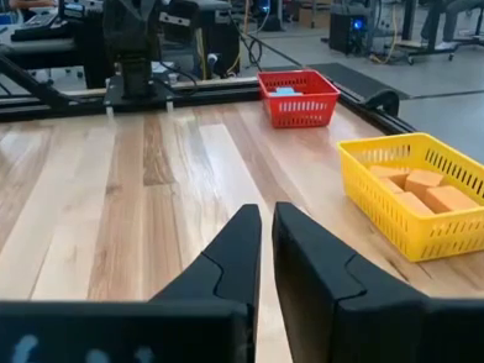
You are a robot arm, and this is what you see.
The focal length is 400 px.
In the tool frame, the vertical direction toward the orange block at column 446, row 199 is down.
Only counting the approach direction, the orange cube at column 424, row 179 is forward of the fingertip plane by 276 millimetres.
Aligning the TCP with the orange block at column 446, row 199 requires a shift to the right.
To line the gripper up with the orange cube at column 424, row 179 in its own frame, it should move 189 millimetres to the right and 113 millimetres down.
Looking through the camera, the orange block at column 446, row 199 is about 370 millimetres away.
